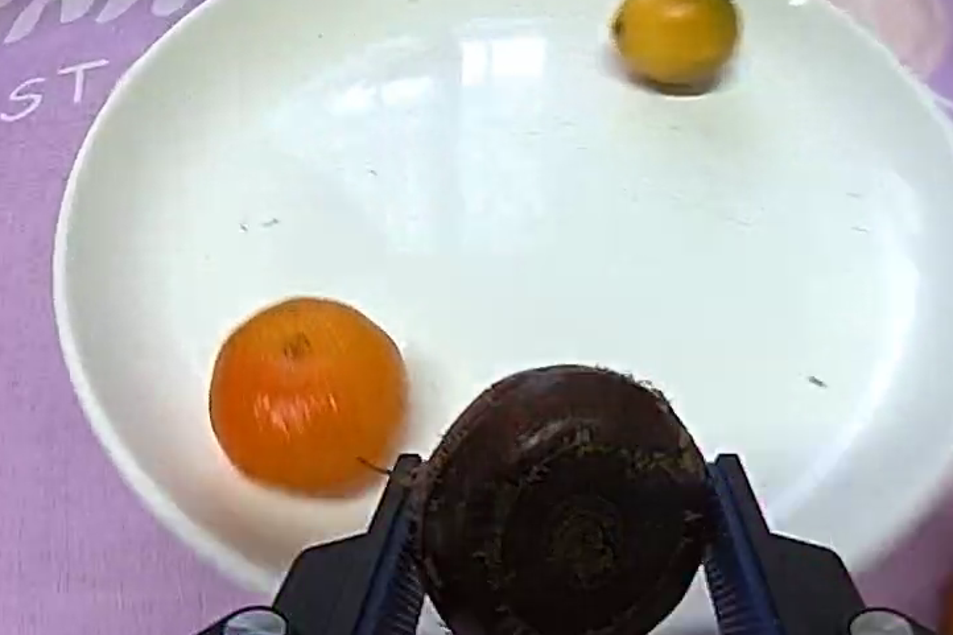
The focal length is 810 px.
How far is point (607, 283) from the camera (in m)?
0.220
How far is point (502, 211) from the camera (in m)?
0.232
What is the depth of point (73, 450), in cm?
17.9
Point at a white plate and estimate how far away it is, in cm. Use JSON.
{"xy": [156, 151], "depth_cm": 21.6}
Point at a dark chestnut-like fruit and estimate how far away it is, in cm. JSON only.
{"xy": [572, 514], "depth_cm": 9.8}
